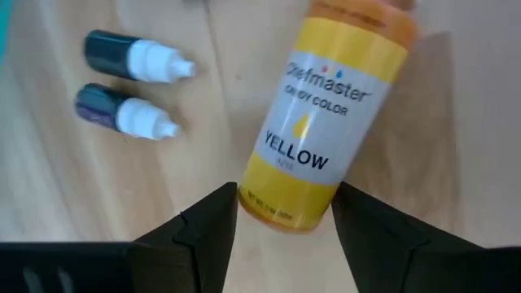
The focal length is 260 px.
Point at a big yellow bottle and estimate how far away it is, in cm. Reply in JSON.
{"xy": [356, 37], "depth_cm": 7.5}
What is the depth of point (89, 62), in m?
0.12
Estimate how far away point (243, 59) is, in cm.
11.4
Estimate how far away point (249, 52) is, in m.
0.11
